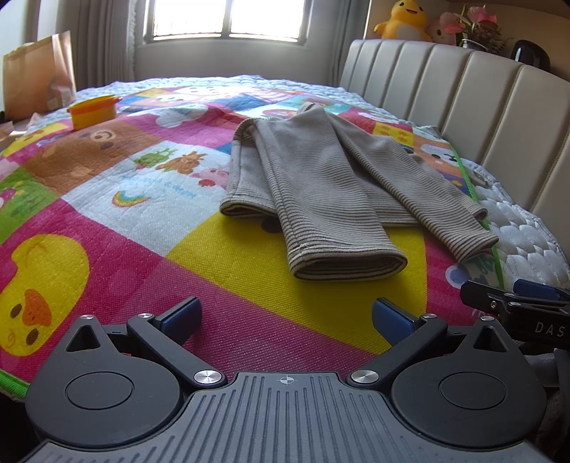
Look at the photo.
Question: What is the distance between pixel column 378, row 424 and pixel column 376, row 196, measured point to point? Use inches.
Answer: 10.4

Question: how far is it pixel column 144, row 34 to pixel column 427, row 133
Use inches.
Answer: 91.3

Question: What's the depth to pixel column 427, row 133? Use inches.
Answer: 23.4

Question: So which is further, pixel column 376, row 196 or pixel column 144, row 34?
Answer: pixel column 144, row 34

Question: hey which is further back, pixel column 434, row 321 or pixel column 237, row 214
Answer: pixel column 237, row 214

Question: Given pixel column 378, row 424 and pixel column 390, row 103, return the one closer to the camera.
Answer: pixel column 378, row 424

